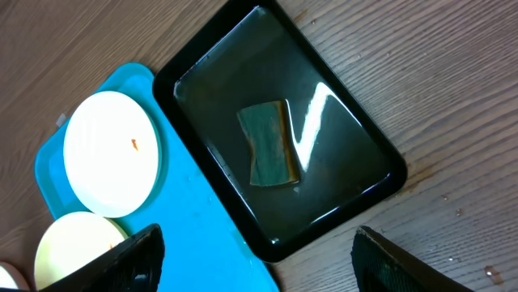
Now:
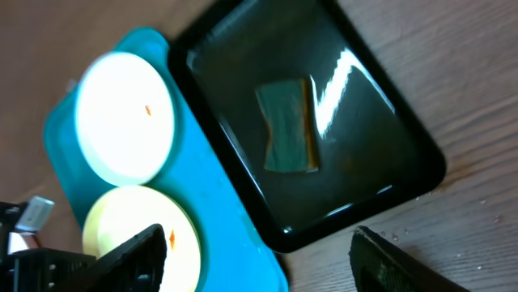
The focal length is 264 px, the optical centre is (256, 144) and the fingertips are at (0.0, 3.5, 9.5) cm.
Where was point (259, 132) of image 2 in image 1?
[243, 151]
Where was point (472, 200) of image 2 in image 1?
[435, 198]
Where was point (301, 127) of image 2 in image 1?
[280, 143]
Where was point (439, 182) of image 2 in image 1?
[403, 184]
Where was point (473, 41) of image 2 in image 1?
[419, 60]
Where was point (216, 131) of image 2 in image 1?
[203, 153]
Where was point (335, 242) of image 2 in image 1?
[321, 248]
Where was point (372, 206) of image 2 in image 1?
[349, 211]
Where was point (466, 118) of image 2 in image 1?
[421, 126]
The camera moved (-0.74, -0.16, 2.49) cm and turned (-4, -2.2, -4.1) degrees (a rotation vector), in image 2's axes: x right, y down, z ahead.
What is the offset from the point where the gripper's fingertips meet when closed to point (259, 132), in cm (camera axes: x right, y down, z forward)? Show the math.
Same point in image 1: (243, 151)
Lens distortion: small
Corrected for the turn = (243, 151) rotated by (4, 2.2, 4.1) degrees = (253, 132)
Parallax in x = 253 - 259 = -6 px, too small to triangulate
Estimated depth ≈ 30.8 cm
Right of the camera = (x - centre x) · depth / focal length = (259 - 256) · 30.8 / 264 = 0.4 cm
Down from the camera = (y - centre y) · depth / focal length = (132 - 144) · 30.8 / 264 = -1.4 cm
From the fingertips = (right, down, depth) - fingertips = (0.4, -1.4, 30.8) - (0.0, 3.5, 9.5) = (0.4, -4.9, 21.3) cm
Between the fingers? no
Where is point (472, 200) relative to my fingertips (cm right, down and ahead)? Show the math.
Same point in image 1: (435, 198)
Lens distortion: small
Corrected for the turn = (435, 198) rotated by (4, 2.2, 4.1) degrees = (444, 193)
Parallax in x = 444 - 472 = -28 px
Pixels from centre = 444 - 256 = 188 px
Depth = (focal length · move right - pixels from centre · move ahead) / parallax = (264 · (-0.74) - 188 · 2.49) / (-28) = (-195.36 - 468.12) / (-28) = -663.48 / (-28) = 23.7 cm
Right of the camera ≈ 19.7 cm
Down from the camera ≈ 5.1 cm
From the fingertips = (right, down, depth) - fingertips = (19.7, 5.1, 23.7) - (0.0, 3.5, 9.5) = (19.7, 1.6, 14.2) cm
Between the fingers? no
